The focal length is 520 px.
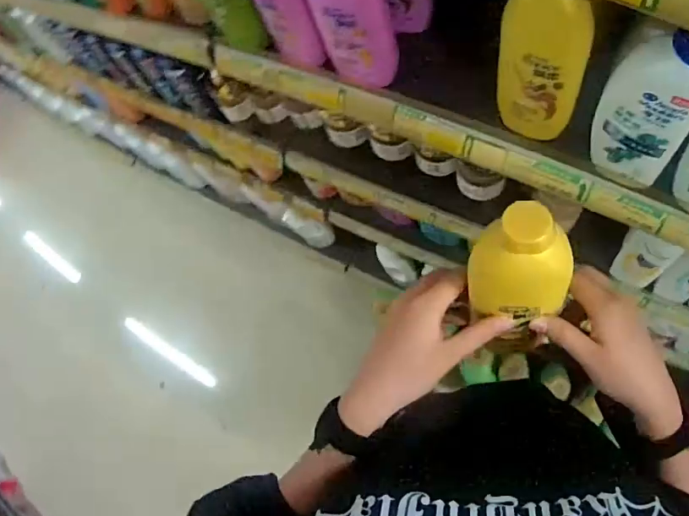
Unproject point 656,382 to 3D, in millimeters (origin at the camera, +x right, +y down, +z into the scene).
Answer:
(226, 100, 326)

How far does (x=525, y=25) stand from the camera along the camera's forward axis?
341mm

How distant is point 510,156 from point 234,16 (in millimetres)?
337

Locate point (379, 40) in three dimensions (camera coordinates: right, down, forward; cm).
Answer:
(3.2, -20.4, 45.8)

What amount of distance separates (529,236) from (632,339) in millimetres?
134

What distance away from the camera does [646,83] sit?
309 mm

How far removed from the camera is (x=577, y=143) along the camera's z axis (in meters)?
0.441

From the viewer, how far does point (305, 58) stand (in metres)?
0.539

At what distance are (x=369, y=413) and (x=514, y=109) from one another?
0.959ft

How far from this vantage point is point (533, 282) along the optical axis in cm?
32.3

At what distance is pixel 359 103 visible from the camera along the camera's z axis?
53.9cm

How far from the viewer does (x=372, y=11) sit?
42.2 cm

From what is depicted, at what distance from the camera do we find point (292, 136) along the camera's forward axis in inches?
33.15

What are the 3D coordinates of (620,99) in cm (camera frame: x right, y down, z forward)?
(21.4, -11.8, 34.6)

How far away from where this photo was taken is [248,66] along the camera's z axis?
59.3 cm
